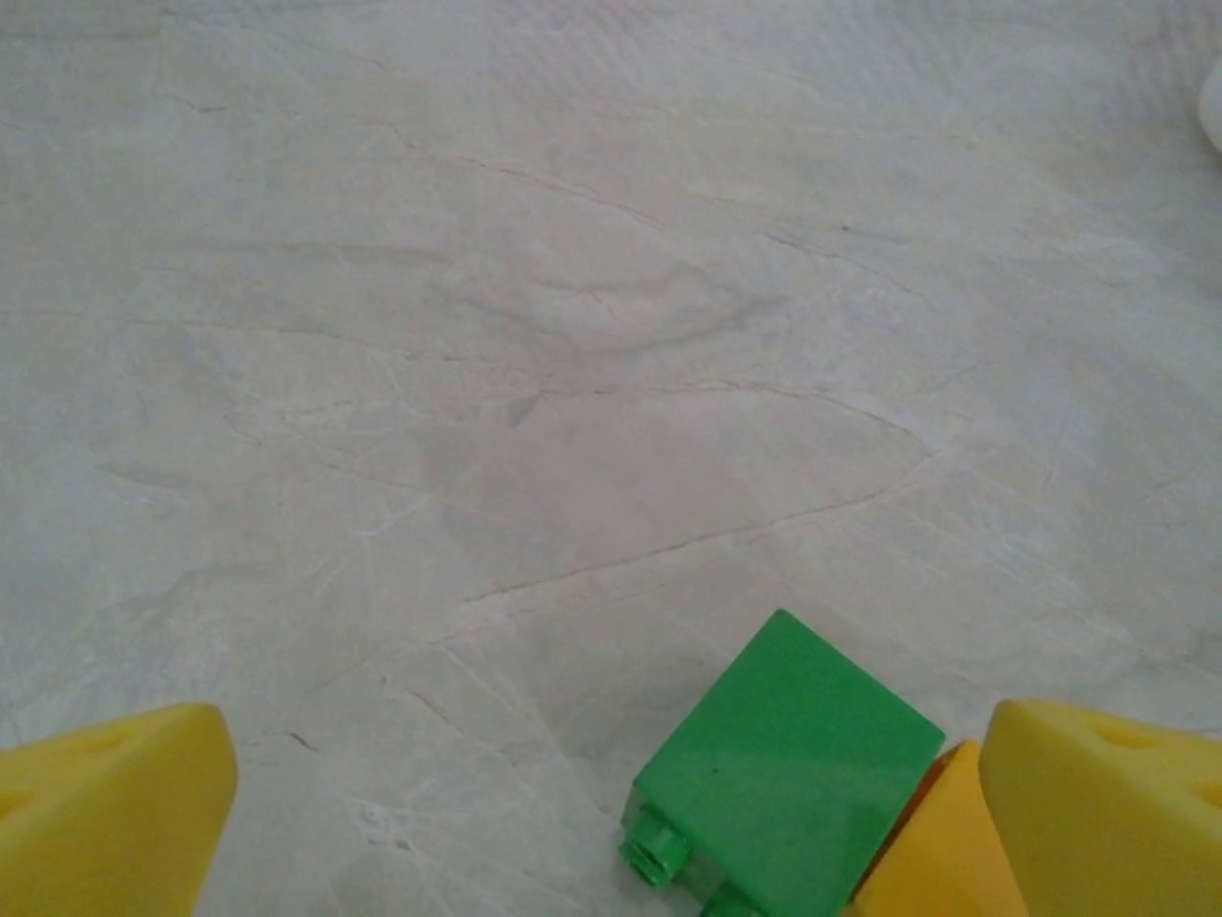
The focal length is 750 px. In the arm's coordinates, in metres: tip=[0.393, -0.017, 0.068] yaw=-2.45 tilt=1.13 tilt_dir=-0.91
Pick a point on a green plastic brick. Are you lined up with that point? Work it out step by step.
Green plastic brick: pixel (787, 761)
Where the gripper would land if lowered straight down: (587, 836)
Gap right in the image: about 0.027 m
Gap up in the image: about 0.003 m
Image right, in the arm's axes = (cos(yaw), sin(yaw)) = (cos(-2.45), sin(-2.45)) = (-0.770, -0.638)
Image up, in the arm's axes = (-sin(yaw), cos(yaw)) = (0.638, -0.770)
Move = gap right * image right + gap up * image up = 0.027 * (-0.770, -0.638) + 0.003 * (0.638, -0.770) = (-0.019, -0.020) m
Target = tip + move = (0.393, -0.017) + (-0.019, -0.020) = (0.374, -0.037) m
Length of the move = sqrt((-0.019)^2 + (-0.020)^2) = 0.028 m
Lined up (within 0.02 m)? 0.028 >= 0.02, so no
